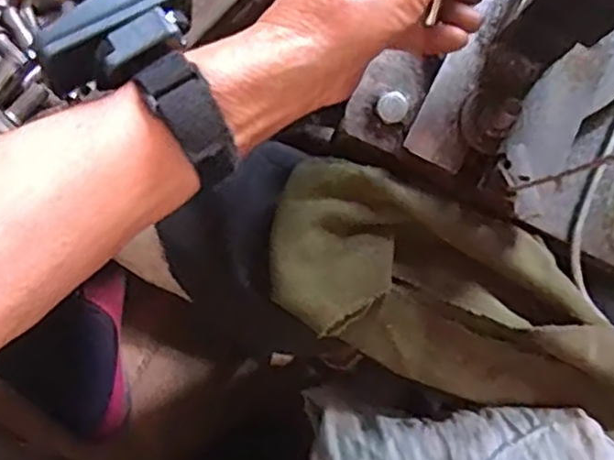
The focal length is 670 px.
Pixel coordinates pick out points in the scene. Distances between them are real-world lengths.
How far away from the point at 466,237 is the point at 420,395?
10.4 cm

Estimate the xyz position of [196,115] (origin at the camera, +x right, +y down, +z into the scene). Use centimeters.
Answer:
(-4.4, -4.5, 26.1)

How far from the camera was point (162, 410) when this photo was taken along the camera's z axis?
2.597ft

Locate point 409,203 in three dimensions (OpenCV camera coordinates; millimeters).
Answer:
(57, -15, 386)

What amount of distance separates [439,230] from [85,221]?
0.207m

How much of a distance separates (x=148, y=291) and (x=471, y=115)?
52.0 centimetres

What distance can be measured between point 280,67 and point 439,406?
0.796ft

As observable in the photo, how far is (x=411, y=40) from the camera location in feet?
1.153

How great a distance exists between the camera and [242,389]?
31.01 inches

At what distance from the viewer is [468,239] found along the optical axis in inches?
15.28

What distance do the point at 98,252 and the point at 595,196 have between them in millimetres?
293

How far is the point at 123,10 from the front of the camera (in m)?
0.269

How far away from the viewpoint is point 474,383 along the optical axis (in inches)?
16.11

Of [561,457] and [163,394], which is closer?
[561,457]

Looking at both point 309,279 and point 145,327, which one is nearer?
point 309,279

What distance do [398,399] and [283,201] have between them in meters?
0.142

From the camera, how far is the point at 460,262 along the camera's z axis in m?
0.403

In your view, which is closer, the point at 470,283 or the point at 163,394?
the point at 470,283

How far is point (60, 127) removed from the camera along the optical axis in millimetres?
257

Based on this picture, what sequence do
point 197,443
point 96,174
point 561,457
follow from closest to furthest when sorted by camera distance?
point 96,174 → point 561,457 → point 197,443

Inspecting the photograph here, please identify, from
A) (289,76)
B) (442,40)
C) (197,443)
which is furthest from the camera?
(197,443)

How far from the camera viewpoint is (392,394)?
426 mm

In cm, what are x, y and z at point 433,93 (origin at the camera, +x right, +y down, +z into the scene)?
(7.2, -7.9, 38.9)
